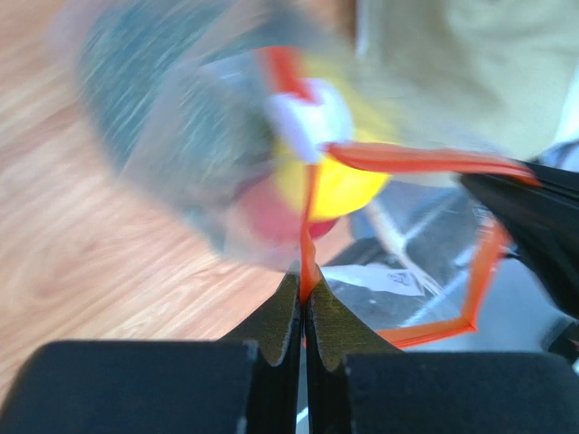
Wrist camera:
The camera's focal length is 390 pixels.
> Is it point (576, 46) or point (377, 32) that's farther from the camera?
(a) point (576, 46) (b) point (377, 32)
(b)
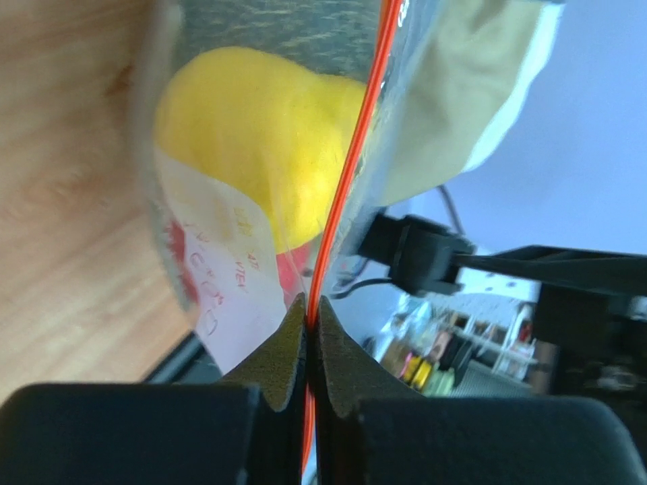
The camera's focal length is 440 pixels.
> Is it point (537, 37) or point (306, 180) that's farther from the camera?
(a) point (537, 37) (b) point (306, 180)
(a)
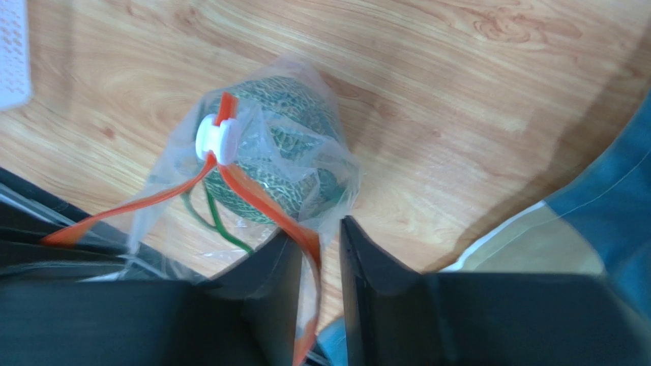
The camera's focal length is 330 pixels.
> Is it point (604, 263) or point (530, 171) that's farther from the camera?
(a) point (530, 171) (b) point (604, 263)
(a)
